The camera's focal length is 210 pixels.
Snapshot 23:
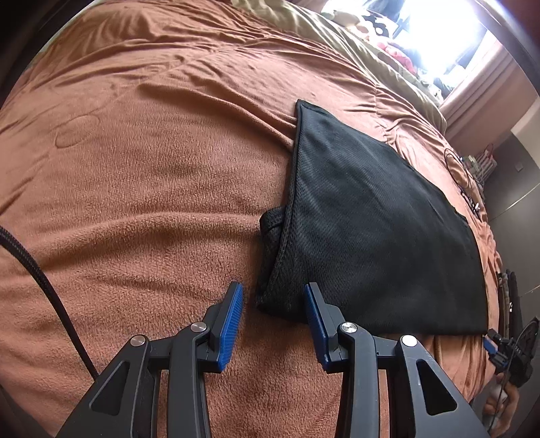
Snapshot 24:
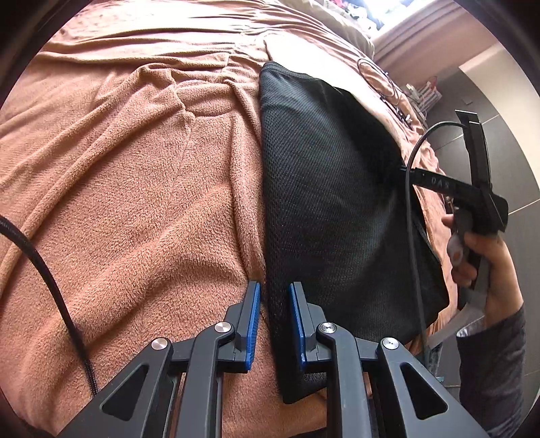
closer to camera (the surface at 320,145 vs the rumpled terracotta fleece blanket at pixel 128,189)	The rumpled terracotta fleece blanket at pixel 128,189
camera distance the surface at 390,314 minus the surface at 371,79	-12.7in
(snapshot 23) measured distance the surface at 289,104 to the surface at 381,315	11.1in
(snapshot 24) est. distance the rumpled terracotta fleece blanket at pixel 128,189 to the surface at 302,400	6.5in
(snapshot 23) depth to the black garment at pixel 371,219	7.1in
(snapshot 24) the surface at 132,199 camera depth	3.7in
